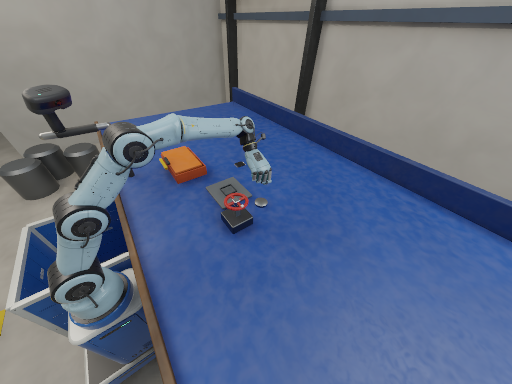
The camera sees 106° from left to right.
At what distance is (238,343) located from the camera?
0.554 metres

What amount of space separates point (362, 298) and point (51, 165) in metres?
3.198

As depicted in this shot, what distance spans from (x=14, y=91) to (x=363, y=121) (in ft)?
13.148

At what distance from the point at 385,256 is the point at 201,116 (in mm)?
1832

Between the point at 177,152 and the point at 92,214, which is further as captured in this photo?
the point at 177,152

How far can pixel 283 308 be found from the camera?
0.627 metres

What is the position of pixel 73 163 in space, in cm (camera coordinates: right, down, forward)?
(-207.8, -32.4, 219.9)

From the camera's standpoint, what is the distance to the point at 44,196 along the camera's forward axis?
6.873 ft

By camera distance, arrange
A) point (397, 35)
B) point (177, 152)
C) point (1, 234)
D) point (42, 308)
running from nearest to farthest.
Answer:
1. point (42, 308)
2. point (177, 152)
3. point (397, 35)
4. point (1, 234)

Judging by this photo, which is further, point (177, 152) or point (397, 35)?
point (397, 35)

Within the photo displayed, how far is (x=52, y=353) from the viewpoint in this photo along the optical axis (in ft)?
3.706

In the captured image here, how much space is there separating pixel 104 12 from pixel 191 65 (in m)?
1.168

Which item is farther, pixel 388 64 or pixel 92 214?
pixel 388 64

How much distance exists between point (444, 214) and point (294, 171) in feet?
2.594

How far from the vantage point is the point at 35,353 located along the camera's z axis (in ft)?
3.698

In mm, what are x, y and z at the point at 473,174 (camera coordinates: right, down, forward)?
(1613, -130, 1433)

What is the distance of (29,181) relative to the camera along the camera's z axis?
1.954m

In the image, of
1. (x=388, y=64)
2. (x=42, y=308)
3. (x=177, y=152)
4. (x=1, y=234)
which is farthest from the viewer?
(x=1, y=234)

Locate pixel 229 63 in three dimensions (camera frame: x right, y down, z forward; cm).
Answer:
(-43.0, -208.6, 313.6)

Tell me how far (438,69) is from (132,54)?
3.516 m

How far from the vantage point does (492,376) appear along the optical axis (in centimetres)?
51.9

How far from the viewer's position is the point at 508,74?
1157 mm

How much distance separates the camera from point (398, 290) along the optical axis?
26.89 inches
